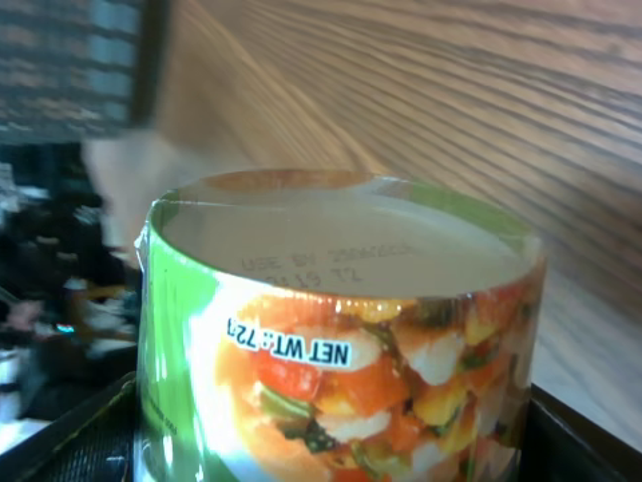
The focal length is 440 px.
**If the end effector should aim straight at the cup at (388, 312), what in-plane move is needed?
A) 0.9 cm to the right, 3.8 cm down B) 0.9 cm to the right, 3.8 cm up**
B

